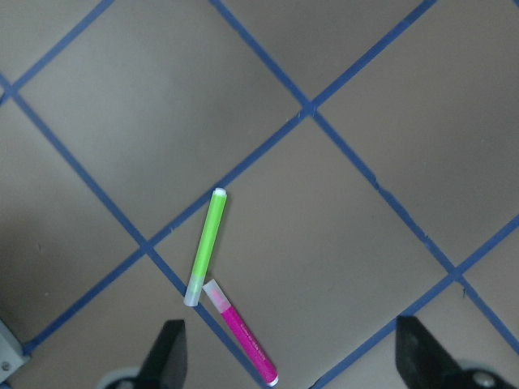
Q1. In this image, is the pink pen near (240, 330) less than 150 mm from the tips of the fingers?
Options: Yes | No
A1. No

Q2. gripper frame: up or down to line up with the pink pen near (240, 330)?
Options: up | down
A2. down

